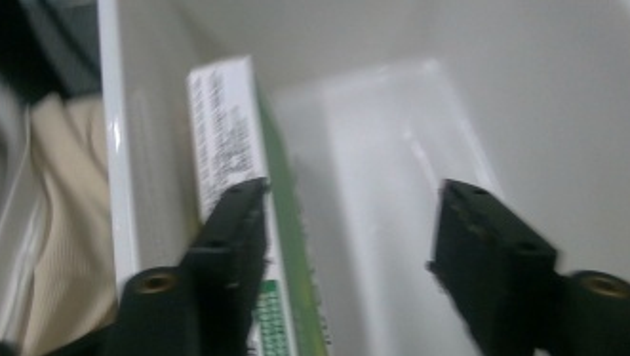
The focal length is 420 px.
For this image, determine the depth of the spot at (330, 46). Report lengths in inches.
In camera coordinates, the spot at (330, 46) has a depth of 10 inches.
What's the z-distance of the green-and-white carton at pixel (276, 280) from the camera? Report lengths in inches.
The distance between the lens and the green-and-white carton at pixel (276, 280) is 5 inches.
So how far away from us is the spot at (459, 139) in this picture? Report lengths in inches.
Judging by eye, the spot at (459, 139) is 10 inches from the camera.
What's the camera's distance to the spot at (568, 139)? Report lengths in inches.
Seen from the camera, the spot at (568, 139) lies at a depth of 7 inches.
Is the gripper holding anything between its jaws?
No, the jaws are open with nothing gripped between them.
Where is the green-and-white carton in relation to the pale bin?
The green-and-white carton is inside the pale bin, next to its left wall.
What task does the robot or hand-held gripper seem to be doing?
It seems to be picking an item out of a bin or placing one into it.
